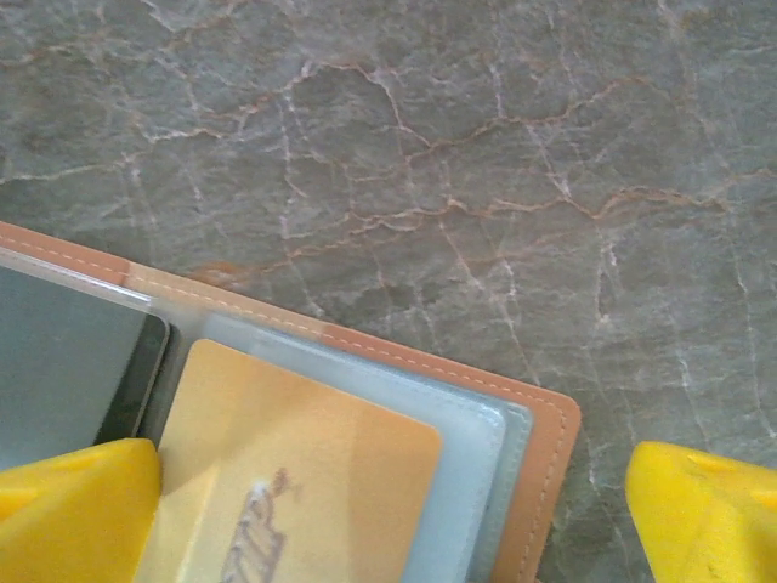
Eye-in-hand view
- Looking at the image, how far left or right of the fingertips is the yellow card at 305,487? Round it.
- That's 2cm left.
